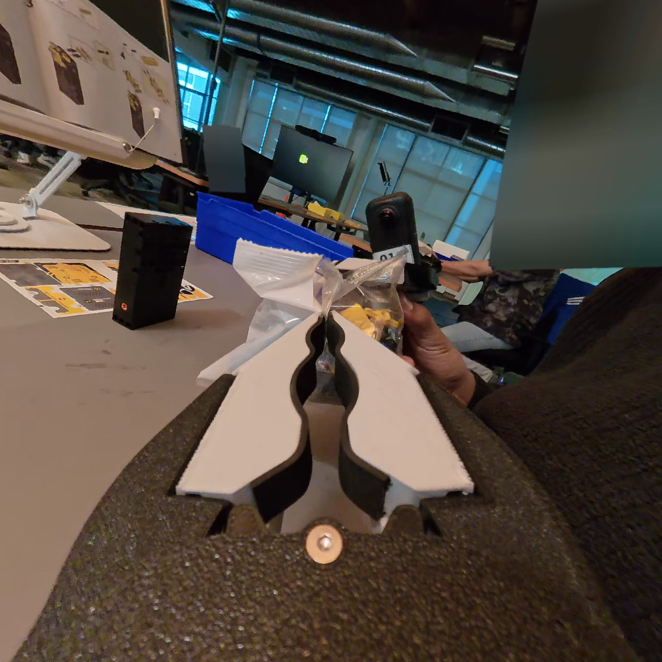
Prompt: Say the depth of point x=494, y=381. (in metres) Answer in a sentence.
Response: It's 1.668 m away.

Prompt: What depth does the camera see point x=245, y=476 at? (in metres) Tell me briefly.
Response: About 0.065 m.

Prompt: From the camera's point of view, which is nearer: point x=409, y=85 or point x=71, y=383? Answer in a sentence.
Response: Point x=71, y=383 is the nearer one.

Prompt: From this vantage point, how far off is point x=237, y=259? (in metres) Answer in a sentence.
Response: Point x=237, y=259 sits about 0.150 m away.

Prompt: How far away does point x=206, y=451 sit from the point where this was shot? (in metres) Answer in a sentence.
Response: Its depth is about 0.070 m.

